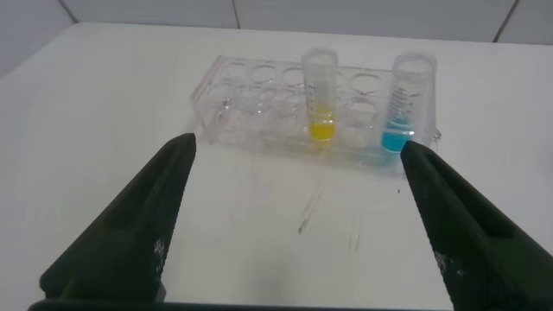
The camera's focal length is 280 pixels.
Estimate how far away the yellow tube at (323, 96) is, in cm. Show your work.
Physical span ≈ 2.8 cm
Endpoints: (306, 96), (335, 96)
Apparent span = 335 - 306 = 29 px
Depth = focal length × physical span / apparent span = 280 × 2.8 / 29 = 27.0 cm
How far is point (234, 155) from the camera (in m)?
0.34
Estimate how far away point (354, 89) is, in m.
0.37
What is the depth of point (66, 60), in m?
0.52
